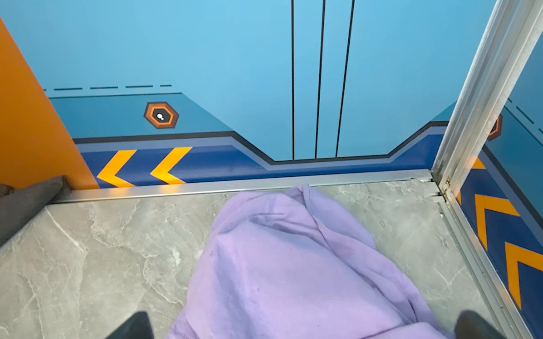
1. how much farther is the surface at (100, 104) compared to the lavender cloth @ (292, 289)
0.124 metres.
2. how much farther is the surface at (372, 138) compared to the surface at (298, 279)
0.164 metres.
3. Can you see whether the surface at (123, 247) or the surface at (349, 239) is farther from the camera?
The surface at (123, 247).
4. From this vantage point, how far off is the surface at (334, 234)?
0.362 metres.
